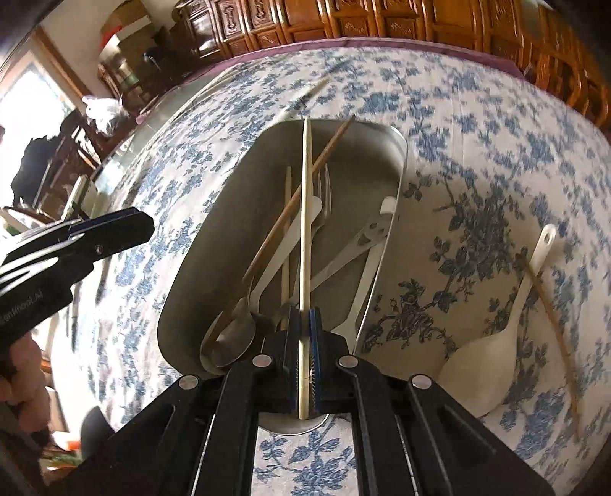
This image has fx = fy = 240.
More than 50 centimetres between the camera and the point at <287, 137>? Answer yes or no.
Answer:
No
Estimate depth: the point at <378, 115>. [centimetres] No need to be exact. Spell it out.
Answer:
Twenty-four centimetres
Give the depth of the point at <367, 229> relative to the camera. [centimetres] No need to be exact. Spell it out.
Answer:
Sixteen centimetres
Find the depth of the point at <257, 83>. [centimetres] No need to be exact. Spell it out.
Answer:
Thirty-seven centimetres
